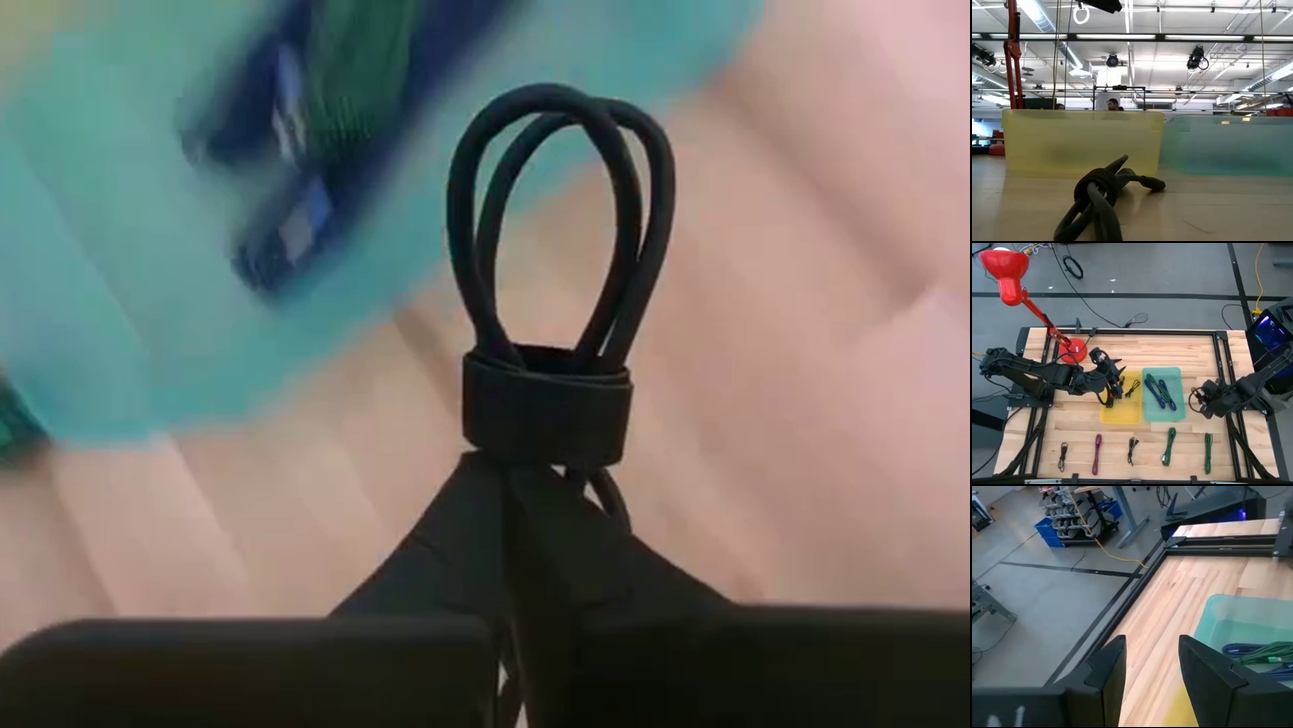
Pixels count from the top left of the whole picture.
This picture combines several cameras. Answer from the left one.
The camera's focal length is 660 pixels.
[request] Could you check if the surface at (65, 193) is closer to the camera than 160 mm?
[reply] No
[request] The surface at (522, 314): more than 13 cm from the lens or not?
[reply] Yes
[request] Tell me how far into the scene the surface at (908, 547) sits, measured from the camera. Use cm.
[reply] About 19.8 cm
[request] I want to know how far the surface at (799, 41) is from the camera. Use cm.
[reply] About 22.2 cm
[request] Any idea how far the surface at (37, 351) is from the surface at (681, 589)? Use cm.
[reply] About 23.6 cm
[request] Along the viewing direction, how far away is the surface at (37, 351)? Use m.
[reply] About 0.218 m
